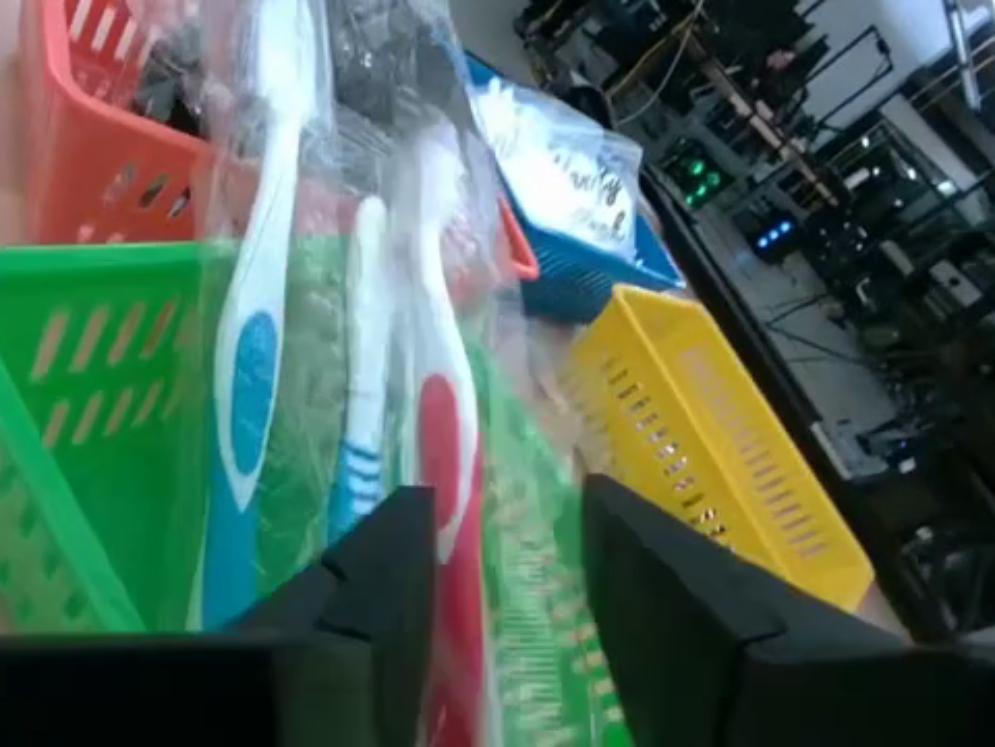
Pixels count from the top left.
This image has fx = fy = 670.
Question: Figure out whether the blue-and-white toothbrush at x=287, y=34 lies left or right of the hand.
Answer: left

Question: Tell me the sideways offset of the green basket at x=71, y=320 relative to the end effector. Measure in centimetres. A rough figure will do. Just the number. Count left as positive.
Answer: 8

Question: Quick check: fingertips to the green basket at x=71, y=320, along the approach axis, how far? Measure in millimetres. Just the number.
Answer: 16

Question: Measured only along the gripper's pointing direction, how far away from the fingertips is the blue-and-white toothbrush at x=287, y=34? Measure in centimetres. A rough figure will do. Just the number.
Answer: 9

